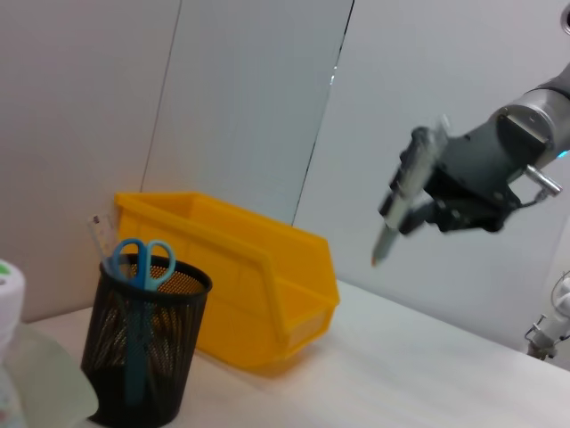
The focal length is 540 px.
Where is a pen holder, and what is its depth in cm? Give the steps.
Location: (143, 332)
Edge pixels: (88, 333), (192, 353)
Size in the image = sqrt((192 - 88)**2 + (353 - 333)**2) = 106 px
Physical size ~ 7.6 cm
Distance = focal length * physical size / size in the image = 540 * 7.6 / 106 = 38.7 cm
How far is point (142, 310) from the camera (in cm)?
37.2
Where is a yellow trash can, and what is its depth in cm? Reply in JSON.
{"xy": [273, 296], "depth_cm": 47.8}
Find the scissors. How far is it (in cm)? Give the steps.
Location: (143, 280)
Edge pixels: (112, 262), (174, 267)
Size in the image = sqrt((174 - 112)**2 + (267 - 262)**2) = 62 px
Physical size ~ 5.1 cm
Distance = focal length * physical size / size in the image = 540 * 5.1 / 62 = 44.4 cm
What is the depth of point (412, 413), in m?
0.52
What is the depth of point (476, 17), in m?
0.80
